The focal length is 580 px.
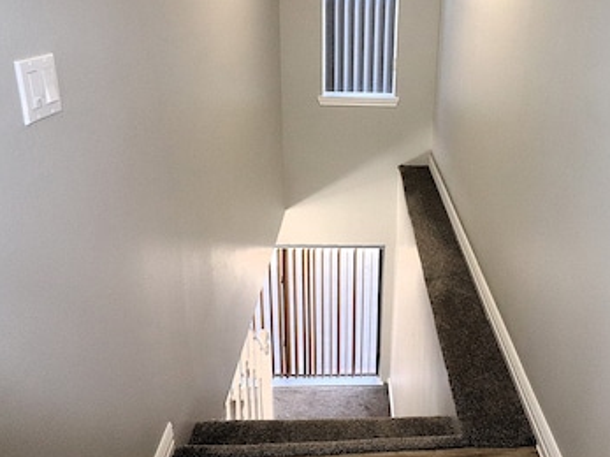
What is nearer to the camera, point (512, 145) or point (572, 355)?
point (572, 355)

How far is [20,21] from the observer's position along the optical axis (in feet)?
3.37

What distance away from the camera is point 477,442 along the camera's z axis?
196 centimetres

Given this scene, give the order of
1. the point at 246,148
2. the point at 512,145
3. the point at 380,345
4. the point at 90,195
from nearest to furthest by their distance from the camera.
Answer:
the point at 90,195, the point at 512,145, the point at 246,148, the point at 380,345

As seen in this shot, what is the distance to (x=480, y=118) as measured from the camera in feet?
9.05

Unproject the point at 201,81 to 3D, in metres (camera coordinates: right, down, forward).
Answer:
(-0.38, -0.56, 2.23)

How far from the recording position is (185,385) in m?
2.17

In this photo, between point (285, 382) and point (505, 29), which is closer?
point (505, 29)

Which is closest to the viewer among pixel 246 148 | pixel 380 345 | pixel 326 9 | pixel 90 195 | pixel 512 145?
pixel 90 195

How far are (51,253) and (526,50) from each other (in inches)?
63.8

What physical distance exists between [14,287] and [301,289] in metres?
5.51

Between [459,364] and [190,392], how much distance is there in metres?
1.02

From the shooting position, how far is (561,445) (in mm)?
1673

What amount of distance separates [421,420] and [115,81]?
1.79 meters

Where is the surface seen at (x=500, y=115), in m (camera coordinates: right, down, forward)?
(0.84, -0.49, 2.36)

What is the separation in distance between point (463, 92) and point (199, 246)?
1866 millimetres

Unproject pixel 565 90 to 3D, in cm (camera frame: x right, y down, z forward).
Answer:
(76, -40, 156)

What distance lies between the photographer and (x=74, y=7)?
1.22m

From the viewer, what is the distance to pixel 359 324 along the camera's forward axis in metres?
6.69

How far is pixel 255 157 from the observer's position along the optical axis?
11.6ft

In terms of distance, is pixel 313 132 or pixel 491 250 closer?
pixel 491 250

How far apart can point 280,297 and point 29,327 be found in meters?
5.46

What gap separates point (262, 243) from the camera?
3990 millimetres
